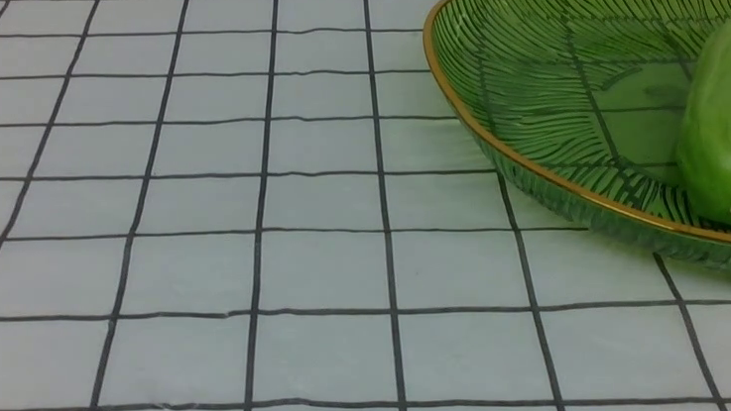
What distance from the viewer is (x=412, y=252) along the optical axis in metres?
0.328

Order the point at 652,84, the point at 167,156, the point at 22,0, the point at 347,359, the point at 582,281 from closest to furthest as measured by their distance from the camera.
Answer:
the point at 347,359, the point at 582,281, the point at 167,156, the point at 652,84, the point at 22,0

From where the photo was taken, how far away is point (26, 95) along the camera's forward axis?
405 millimetres

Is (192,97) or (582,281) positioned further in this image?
(192,97)

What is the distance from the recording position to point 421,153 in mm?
377

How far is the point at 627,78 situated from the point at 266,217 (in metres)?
0.186

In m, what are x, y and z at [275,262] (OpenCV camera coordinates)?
(-0.033, 0.021, 0.322)

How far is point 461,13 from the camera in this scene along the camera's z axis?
0.407 meters

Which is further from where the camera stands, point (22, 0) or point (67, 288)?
point (22, 0)

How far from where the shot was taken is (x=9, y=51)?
0.434m

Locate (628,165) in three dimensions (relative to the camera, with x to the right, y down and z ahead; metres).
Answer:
(0.106, -0.016, 0.370)

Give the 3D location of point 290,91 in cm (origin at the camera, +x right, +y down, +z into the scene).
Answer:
(-3.5, -5.2, 41.3)

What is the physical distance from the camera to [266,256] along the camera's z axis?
0.325m

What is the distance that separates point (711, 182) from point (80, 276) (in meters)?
0.223

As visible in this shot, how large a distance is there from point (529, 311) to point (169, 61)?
222mm

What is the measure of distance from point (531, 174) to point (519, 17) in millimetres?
153

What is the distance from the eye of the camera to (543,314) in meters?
0.306

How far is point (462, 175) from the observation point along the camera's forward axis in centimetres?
36.6

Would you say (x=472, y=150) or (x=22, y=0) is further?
(x=22, y=0)

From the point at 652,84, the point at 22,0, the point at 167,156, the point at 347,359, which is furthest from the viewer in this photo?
the point at 22,0

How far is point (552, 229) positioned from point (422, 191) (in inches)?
2.08

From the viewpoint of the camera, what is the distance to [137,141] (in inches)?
14.94

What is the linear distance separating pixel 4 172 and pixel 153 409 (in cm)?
14.4
